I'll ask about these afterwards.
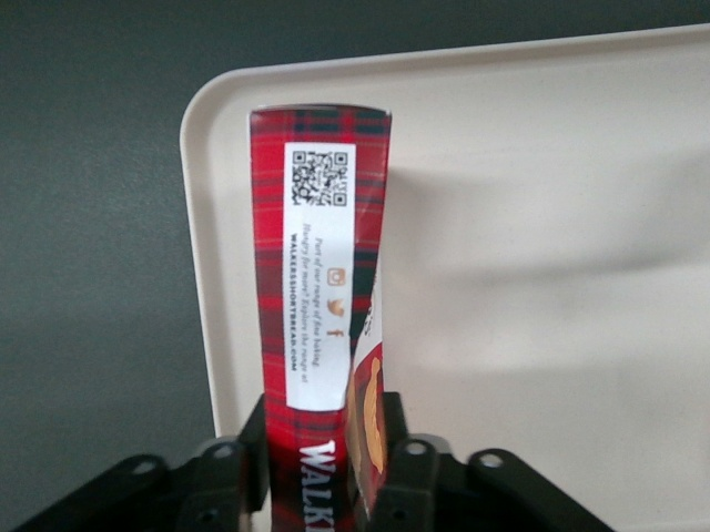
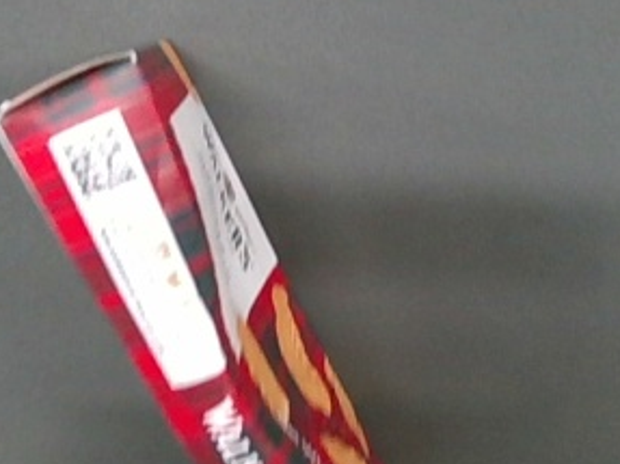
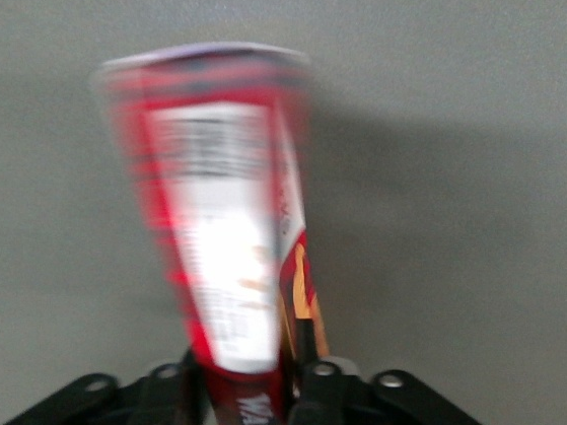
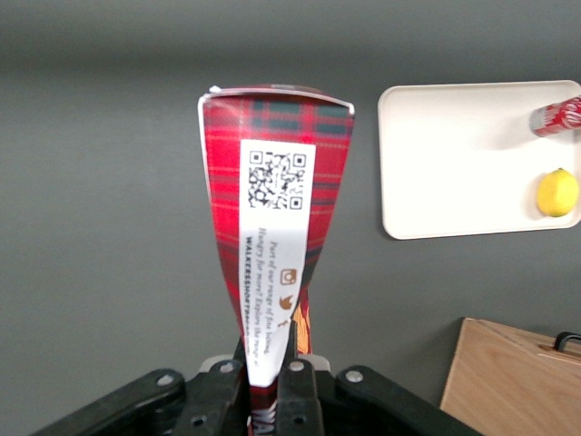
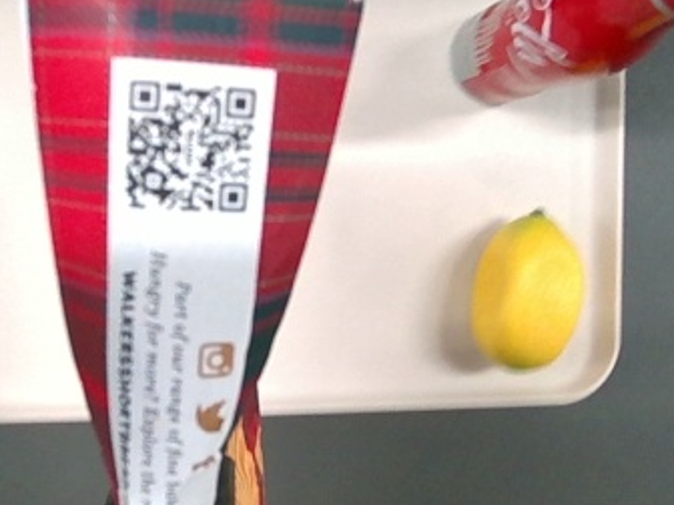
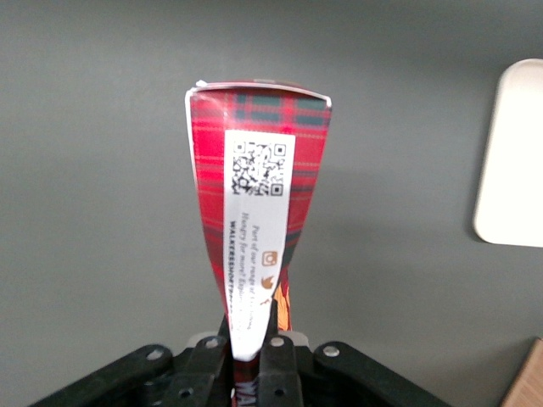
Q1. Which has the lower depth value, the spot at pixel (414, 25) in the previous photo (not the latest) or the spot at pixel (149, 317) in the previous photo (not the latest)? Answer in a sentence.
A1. From the camera's viewpoint, the closer of the spot at pixel (414, 25) in the previous photo (not the latest) and the spot at pixel (149, 317) in the previous photo (not the latest) is the spot at pixel (149, 317) in the previous photo (not the latest).

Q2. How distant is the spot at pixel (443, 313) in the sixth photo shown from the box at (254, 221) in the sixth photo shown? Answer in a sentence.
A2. The estimated distance from the spot at pixel (443, 313) in the sixth photo shown to the box at (254, 221) in the sixth photo shown is 53.9 cm.

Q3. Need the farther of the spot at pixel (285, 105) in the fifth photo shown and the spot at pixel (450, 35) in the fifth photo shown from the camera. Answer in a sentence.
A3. In terms of distance to the camera, between the spot at pixel (285, 105) in the fifth photo shown and the spot at pixel (450, 35) in the fifth photo shown the larger belongs to the spot at pixel (450, 35) in the fifth photo shown.

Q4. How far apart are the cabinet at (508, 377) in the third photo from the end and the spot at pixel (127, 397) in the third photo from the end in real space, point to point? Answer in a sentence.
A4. A straight line from the cabinet at (508, 377) in the third photo from the end to the spot at pixel (127, 397) in the third photo from the end would be 58.0 cm long.

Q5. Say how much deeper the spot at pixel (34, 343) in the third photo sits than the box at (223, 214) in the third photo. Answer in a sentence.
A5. The spot at pixel (34, 343) in the third photo sits deeper in the scene than the box at (223, 214) in the third photo, by 13.9 cm.

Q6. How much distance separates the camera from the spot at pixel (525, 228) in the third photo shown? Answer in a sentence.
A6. The spot at pixel (525, 228) in the third photo shown lies at roughly 21.3 cm from the camera.

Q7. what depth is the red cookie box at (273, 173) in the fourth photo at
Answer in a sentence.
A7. The photo places the red cookie box at (273, 173) in the fourth photo at a depth of 9.9 cm.

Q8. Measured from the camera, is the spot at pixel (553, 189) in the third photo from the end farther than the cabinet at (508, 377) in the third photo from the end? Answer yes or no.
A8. yes

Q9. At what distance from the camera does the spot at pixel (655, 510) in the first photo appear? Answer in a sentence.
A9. The depth of the spot at pixel (655, 510) in the first photo is 23.3 cm.

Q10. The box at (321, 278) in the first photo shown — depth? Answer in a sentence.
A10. Measured from the camera, the box at (321, 278) in the first photo shown is 11.2 cm away.

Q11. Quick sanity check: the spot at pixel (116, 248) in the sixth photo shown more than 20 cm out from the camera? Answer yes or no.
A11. yes

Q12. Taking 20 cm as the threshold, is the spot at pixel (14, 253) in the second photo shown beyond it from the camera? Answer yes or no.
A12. yes

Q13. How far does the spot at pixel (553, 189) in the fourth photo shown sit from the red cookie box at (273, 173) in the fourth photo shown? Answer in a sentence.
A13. Measured point to point, the red cookie box at (273, 173) in the fourth photo shown and the spot at pixel (553, 189) in the fourth photo shown are 68.5 cm apart.

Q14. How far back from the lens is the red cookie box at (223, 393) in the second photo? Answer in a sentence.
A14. Measured from the camera, the red cookie box at (223, 393) in the second photo is 22.8 cm away.

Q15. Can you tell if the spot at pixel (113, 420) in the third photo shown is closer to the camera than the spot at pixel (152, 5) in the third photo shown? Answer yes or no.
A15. yes

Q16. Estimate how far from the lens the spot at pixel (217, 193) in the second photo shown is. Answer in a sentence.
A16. The distance from the camera to the spot at pixel (217, 193) in the second photo shown comes out to 26.6 cm.

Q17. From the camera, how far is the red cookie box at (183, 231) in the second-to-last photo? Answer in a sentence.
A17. Looking through the camera, the red cookie box at (183, 231) in the second-to-last photo is about 9.9 cm away.

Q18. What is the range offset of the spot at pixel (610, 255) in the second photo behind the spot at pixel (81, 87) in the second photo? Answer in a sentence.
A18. Relative to the spot at pixel (81, 87) in the second photo, the spot at pixel (610, 255) in the second photo is further back by 12.7 cm.

